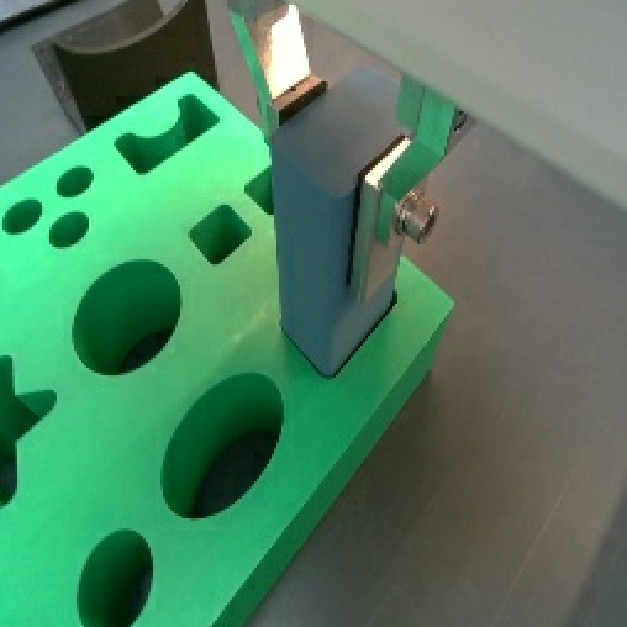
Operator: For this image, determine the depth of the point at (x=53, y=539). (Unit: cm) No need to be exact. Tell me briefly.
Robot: The camera sees the point at (x=53, y=539) at a depth of 14 cm.
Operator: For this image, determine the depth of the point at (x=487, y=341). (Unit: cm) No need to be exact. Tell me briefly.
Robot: The camera sees the point at (x=487, y=341) at a depth of 24 cm.
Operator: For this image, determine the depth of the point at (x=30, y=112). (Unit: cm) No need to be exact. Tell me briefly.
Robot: The camera sees the point at (x=30, y=112) at a depth of 34 cm.
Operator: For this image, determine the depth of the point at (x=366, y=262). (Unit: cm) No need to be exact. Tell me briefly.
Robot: The camera sees the point at (x=366, y=262) at a depth of 12 cm.
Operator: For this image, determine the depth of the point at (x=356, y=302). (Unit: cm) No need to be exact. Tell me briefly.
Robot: The camera sees the point at (x=356, y=302) at a depth of 15 cm.
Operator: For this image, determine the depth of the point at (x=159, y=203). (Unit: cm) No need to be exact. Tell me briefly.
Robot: The camera sees the point at (x=159, y=203) at a depth of 22 cm.
